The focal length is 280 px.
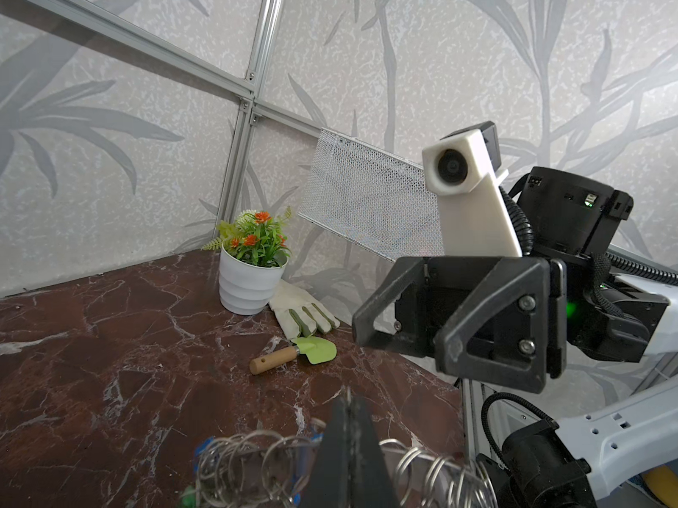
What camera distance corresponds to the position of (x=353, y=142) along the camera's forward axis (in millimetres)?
614

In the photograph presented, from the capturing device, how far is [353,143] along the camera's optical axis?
615 mm

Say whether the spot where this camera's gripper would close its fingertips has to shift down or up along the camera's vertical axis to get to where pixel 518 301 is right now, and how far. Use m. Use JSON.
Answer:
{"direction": "up", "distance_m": 0.027}

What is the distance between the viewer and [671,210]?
484 millimetres

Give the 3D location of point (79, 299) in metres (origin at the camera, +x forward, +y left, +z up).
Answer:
(0.477, 0.418, -0.069)

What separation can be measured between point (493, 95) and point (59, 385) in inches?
31.53

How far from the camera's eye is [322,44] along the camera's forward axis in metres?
0.655

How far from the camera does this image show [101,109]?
0.483m

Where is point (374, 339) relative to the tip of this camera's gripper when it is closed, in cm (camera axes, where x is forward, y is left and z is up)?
(6.7, -1.8, 0.5)

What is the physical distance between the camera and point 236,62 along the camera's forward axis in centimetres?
66.4

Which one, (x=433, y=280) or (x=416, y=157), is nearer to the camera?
(x=433, y=280)

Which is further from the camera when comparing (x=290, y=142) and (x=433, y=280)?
(x=290, y=142)

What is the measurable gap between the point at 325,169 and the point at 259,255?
0.237 meters

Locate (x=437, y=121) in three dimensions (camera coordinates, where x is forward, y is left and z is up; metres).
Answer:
(0.596, -0.210, 0.263)

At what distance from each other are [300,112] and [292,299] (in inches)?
16.67

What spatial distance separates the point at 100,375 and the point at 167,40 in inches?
20.64

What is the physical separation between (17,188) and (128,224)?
0.574 ft

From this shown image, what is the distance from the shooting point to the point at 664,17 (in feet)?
1.461

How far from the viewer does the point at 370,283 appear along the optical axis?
2.364 ft

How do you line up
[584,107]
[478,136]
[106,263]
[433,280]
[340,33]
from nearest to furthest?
[478,136], [433,280], [584,107], [106,263], [340,33]

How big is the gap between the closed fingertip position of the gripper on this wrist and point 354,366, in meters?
0.498

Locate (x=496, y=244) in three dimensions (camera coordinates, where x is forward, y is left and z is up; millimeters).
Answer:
(174, -98, 6)

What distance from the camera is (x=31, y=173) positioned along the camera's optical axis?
439 mm

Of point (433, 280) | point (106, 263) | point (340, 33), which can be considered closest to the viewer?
point (433, 280)

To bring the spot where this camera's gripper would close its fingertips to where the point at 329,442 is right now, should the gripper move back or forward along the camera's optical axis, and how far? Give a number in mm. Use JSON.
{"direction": "back", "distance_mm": 20}

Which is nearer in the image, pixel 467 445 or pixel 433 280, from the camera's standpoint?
pixel 433 280

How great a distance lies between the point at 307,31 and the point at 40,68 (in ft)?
1.598
